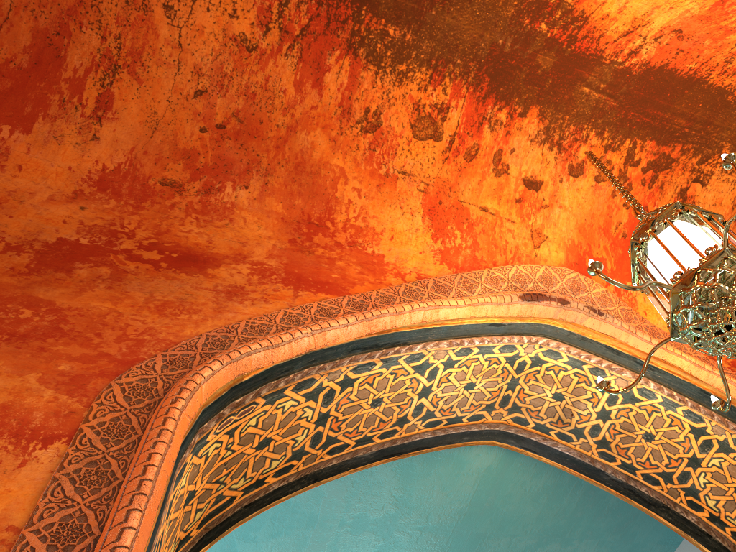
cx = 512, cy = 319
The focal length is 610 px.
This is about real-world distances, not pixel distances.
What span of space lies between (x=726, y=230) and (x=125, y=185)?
2.96 metres

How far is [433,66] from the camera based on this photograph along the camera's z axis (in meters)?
3.76

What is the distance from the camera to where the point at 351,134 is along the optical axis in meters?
3.75

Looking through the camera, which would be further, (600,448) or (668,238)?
(600,448)

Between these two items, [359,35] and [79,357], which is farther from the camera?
[359,35]

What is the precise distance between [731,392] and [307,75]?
327cm

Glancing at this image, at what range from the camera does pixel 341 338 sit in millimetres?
2910

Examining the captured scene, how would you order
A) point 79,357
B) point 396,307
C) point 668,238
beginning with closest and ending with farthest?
point 79,357, point 668,238, point 396,307

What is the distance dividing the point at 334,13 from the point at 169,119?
42.6 inches

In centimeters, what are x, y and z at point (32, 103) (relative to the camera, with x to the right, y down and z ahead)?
(-248, -110, 311)

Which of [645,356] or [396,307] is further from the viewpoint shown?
[645,356]

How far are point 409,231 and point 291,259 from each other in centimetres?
74

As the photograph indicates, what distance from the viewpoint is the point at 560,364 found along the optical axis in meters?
4.13

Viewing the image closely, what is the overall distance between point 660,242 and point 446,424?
6.73ft

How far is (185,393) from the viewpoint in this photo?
2.17 m

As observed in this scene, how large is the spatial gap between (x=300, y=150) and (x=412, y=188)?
693 millimetres

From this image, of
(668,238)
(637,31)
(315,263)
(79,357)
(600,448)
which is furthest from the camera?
(600,448)

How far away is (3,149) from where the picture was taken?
298cm

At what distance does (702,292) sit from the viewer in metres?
2.48

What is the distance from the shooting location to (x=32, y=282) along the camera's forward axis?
8.16 ft

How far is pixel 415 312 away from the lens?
10.7 feet

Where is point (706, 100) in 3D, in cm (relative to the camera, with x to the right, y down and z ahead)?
(126, -148, 413)

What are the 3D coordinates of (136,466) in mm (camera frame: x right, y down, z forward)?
(-1159, 451, 1887)
